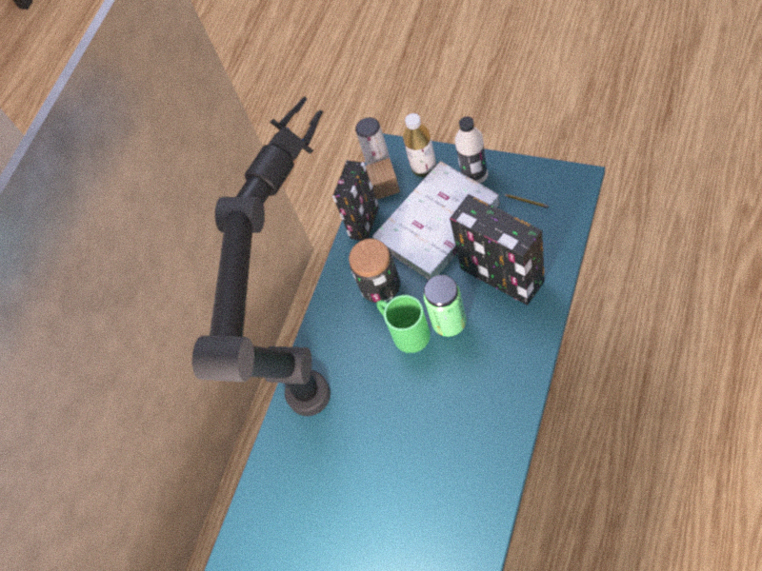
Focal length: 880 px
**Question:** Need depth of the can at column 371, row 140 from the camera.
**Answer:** It's about 1.84 m away.

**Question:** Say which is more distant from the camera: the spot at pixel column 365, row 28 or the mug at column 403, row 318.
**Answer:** The spot at pixel column 365, row 28 is the farther one.

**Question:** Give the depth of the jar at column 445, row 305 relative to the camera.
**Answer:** That's 1.62 m.

